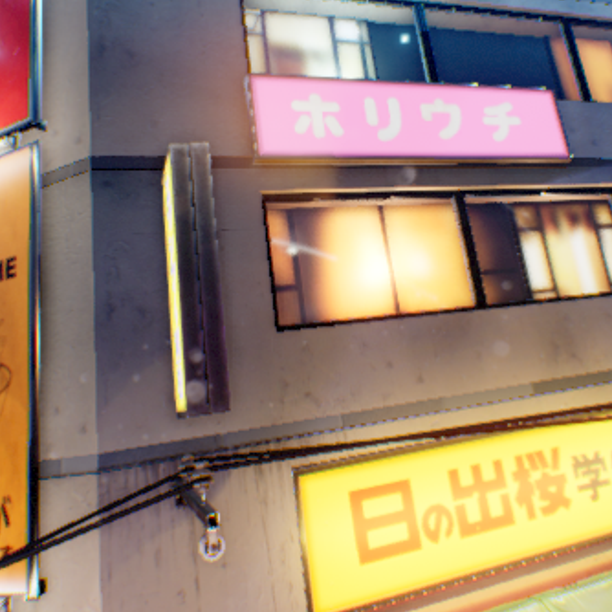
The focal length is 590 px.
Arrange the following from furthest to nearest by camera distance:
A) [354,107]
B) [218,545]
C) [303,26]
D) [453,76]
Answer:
1. [453,76]
2. [303,26]
3. [354,107]
4. [218,545]

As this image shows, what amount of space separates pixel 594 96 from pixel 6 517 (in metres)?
10.1

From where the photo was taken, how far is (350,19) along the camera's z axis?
8.24 m

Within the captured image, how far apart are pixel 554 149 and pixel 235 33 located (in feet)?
15.4

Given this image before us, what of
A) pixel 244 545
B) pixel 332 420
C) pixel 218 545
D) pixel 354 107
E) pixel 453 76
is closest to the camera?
pixel 218 545

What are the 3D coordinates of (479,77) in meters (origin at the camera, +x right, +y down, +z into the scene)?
(2.78, -3.67, 8.79)

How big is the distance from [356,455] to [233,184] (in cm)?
335

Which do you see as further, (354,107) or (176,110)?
(354,107)

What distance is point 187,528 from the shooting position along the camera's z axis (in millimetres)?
5980

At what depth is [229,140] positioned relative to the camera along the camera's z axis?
6.72 m

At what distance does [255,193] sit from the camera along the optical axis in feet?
22.0

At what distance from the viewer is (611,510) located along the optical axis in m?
7.48

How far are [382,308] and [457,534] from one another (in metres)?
2.65

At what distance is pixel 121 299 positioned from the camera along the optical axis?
6.11 meters

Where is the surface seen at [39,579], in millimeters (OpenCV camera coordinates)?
(-2352, 2358, 5826)

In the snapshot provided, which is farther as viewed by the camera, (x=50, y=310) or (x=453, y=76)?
(x=453, y=76)

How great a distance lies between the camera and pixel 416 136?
7.30m

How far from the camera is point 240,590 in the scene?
237 inches

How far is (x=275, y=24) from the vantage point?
786 cm

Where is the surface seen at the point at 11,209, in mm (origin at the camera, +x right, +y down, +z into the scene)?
(-3179, -1088, 6439)

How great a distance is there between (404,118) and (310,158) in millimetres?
1478

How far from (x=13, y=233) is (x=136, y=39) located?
260 centimetres

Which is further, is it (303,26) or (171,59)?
(303,26)
